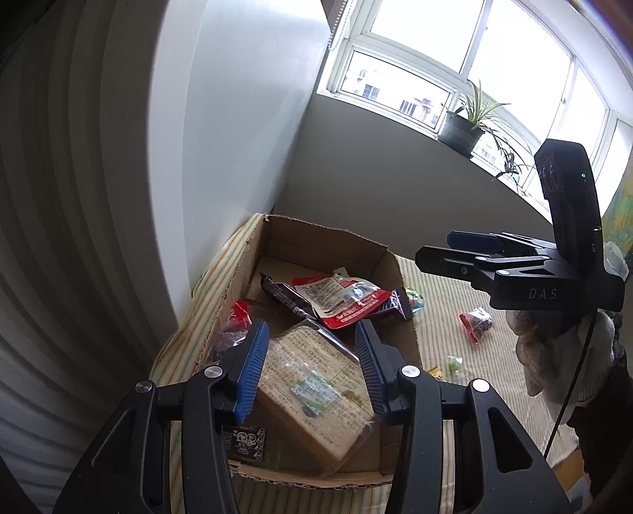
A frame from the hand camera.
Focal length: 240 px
### Report the depth value at the red-and-white pouch at (340, 297). (Unit: cm) No need to be exact. Format: JSON
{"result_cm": 25}

### From the camera, how far is the wrapped tan biscuit pack at (316, 391), in cm? No need to be exact. Format: JSON
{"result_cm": 17}

### Distance, the red-tied bag at (477, 322) to the open cardboard box at (410, 339), in cm? No need to be exact. Format: JSON
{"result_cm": 19}

### The open cardboard box at (410, 339) or the red-tied bag at (477, 322): which one is farther away from the camera? Format: JSON
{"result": "red-tied bag"}

